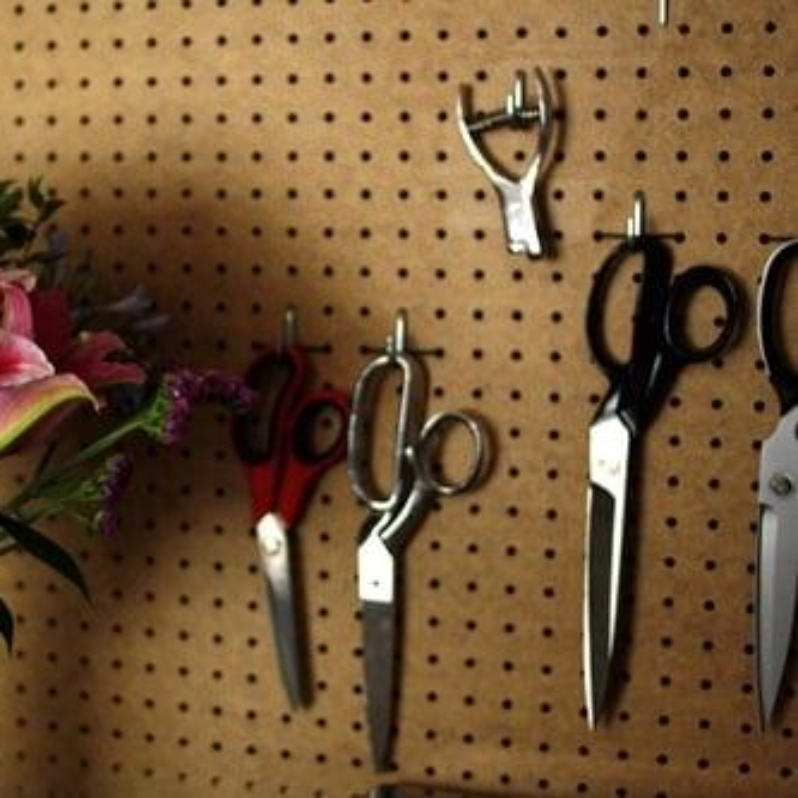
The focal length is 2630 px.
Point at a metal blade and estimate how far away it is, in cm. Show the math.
Location: (605, 557)
Opposite edges: (593, 727), (612, 418)
Span in the image = √((612 - 593)² + (727 - 418)²) = 310 px
Real span ≈ 18.4 cm
Distance = focal length × real span / span in the image = 2630 × 18.4 / 310 = 156.1 cm
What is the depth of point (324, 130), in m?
1.623
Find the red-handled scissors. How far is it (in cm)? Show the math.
Location: (286, 478)
Opposite edges: (291, 310), (291, 703)
Span in the image = 703 - 310 = 393 px
Real span ≈ 24.3 cm
Distance = focal length × real span / span in the image = 2630 × 24.3 / 393 = 162.6 cm
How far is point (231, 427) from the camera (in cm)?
165.4
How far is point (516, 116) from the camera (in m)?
1.568
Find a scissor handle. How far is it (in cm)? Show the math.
Location: (269, 420)
Opposite edges: (255, 518), (281, 348)
Span in the image = √((281 - 255)² + (518 - 348)²) = 172 px
Real span ≈ 10.7 cm
Distance = focal length × real span / span in the image = 2630 × 10.7 / 172 = 163.6 cm
